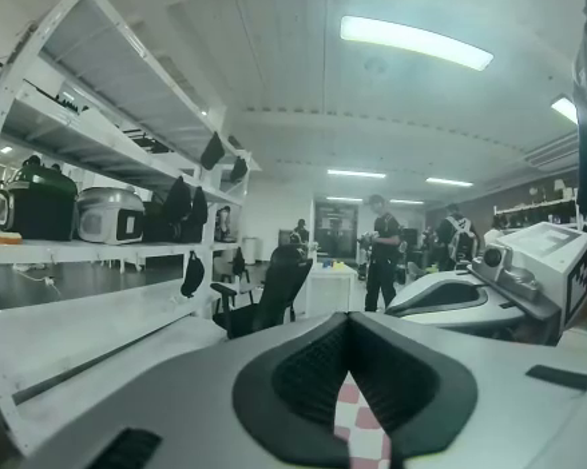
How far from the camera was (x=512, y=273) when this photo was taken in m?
0.11

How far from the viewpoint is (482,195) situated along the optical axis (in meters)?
3.77

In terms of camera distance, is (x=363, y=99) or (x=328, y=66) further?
(x=363, y=99)

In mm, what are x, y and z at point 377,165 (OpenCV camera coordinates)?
(1845, -1567, 4063)

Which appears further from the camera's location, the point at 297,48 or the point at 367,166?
the point at 367,166

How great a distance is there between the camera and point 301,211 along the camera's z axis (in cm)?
515.4

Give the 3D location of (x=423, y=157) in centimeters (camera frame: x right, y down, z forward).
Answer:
(251.9, -154.4, 326.3)

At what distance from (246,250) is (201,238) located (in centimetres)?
392.8

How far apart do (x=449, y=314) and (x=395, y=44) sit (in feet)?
5.64

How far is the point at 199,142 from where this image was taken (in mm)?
1607

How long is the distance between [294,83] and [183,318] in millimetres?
2890

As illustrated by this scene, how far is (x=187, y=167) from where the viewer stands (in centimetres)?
423.4

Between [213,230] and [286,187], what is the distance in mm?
3104

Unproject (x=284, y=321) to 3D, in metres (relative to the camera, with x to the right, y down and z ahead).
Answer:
(-0.086, 0.661, 1.511)

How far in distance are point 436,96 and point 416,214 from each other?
391.4cm

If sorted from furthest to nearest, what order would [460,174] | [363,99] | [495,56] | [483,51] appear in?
[460,174] > [363,99] > [495,56] > [483,51]

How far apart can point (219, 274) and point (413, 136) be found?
3378 mm

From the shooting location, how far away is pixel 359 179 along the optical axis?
15.984 ft

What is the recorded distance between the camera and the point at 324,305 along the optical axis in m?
3.29

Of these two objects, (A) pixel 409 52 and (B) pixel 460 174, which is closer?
(A) pixel 409 52

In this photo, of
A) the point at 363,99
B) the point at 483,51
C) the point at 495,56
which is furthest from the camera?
the point at 363,99

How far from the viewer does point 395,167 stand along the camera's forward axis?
160.03 inches

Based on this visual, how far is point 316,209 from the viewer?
5.10 m
